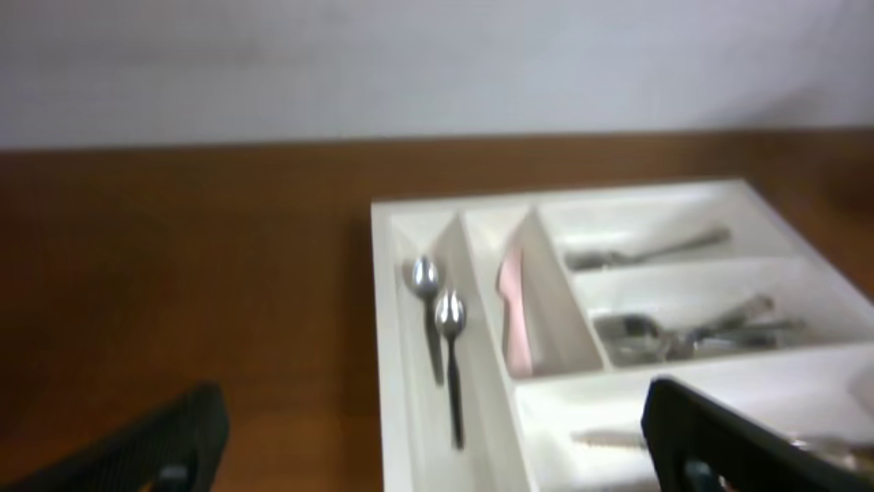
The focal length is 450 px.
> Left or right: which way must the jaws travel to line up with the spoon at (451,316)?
Right
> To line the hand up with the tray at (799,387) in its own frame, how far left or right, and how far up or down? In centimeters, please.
30.6 cm right / 19.8 cm down
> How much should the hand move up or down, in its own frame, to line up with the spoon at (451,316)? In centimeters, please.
16.0 cm down
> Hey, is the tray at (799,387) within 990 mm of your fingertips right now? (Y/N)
Y
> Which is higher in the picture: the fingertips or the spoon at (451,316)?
The spoon at (451,316)
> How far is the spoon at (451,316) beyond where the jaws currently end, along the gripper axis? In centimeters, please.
Around 26.2 cm
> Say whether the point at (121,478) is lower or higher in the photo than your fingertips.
Lower
